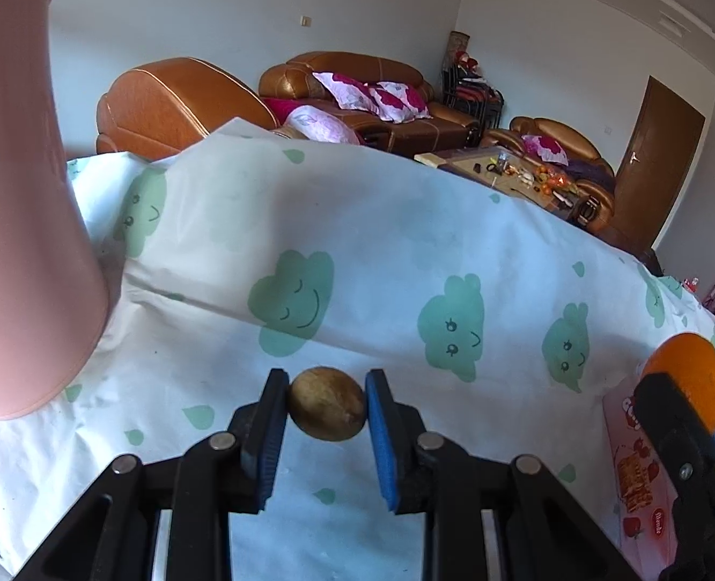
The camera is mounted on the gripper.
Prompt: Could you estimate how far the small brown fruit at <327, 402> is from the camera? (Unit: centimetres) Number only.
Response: 10.2

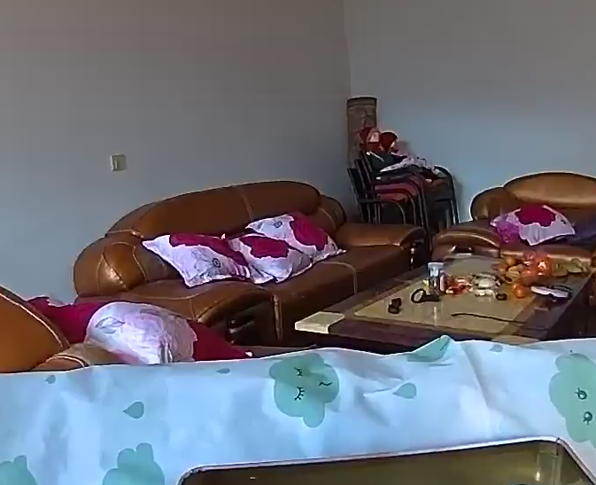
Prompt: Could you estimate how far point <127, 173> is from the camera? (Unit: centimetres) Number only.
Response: 292.1

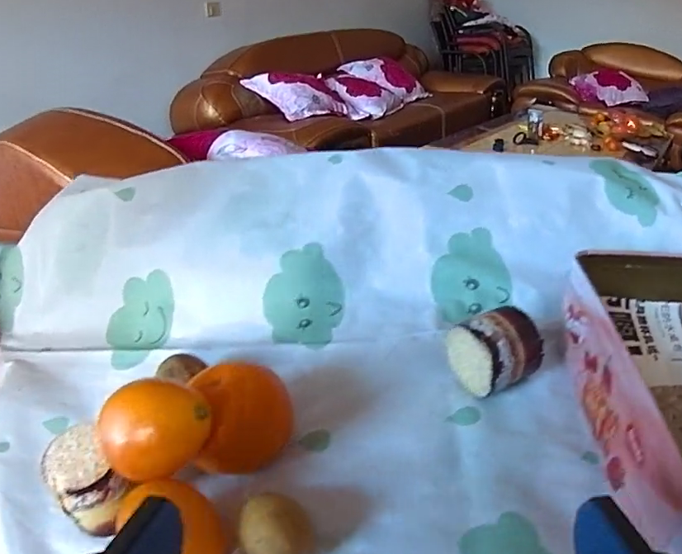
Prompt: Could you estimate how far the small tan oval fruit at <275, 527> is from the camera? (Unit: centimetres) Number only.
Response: 13.9

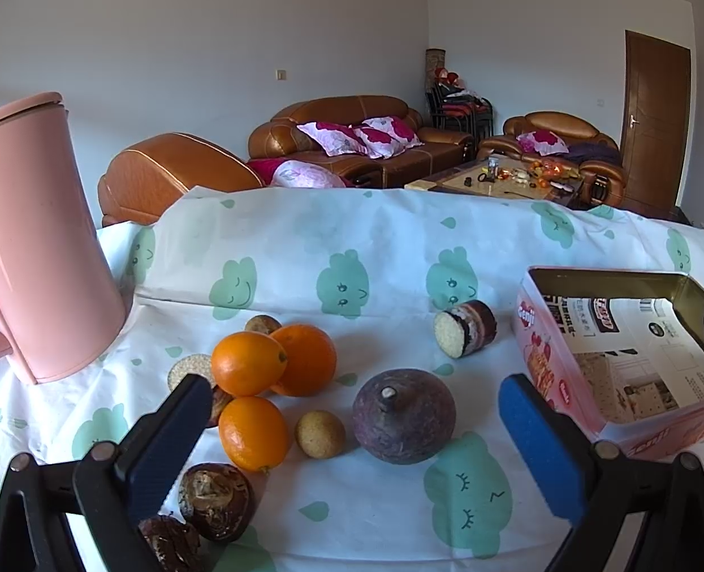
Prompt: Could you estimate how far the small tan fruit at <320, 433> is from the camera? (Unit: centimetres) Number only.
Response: 15.7

